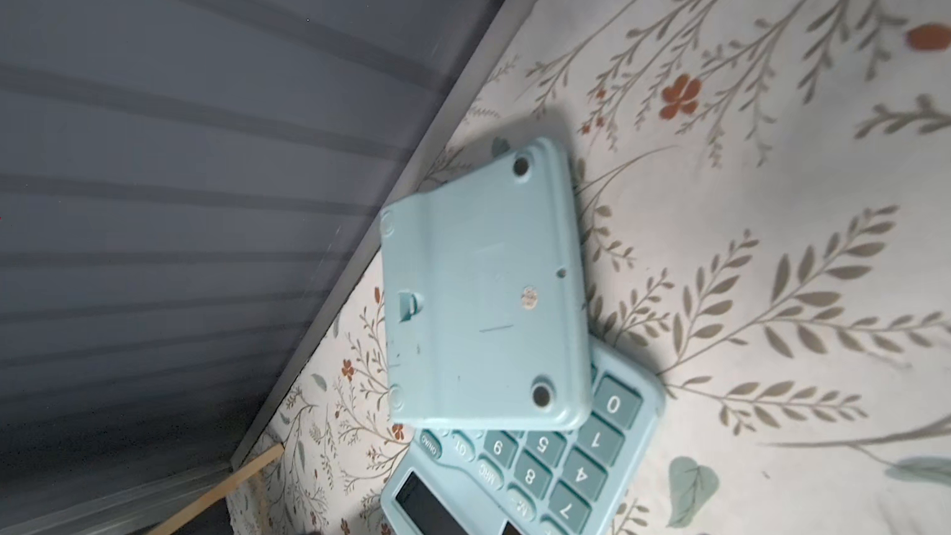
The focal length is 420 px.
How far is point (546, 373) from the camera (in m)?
0.178
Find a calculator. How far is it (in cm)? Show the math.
Pixel: (484, 317)
Edges: (478, 169), (491, 426)
Size in pixels = sqrt((491 - 478)**2 + (426 - 169)**2) = 257 px
True size ~ 11.5 cm
Distance = focal length * true size / size in pixels = 420 * 11.5 / 257 = 18.8 cm
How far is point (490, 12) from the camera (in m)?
0.213
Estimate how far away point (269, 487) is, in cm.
51.8
